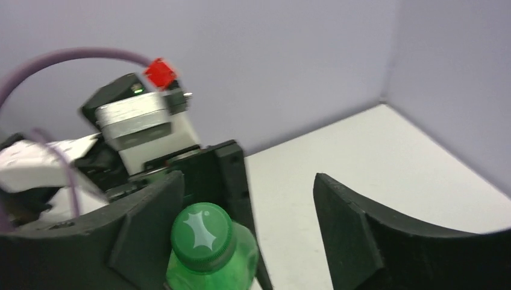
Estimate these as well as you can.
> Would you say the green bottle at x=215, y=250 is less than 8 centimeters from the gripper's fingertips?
Yes.
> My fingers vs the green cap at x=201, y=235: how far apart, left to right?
Left 21 millimeters.
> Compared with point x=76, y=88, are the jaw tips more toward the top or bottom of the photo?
Bottom.
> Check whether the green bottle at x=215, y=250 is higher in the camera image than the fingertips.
No.
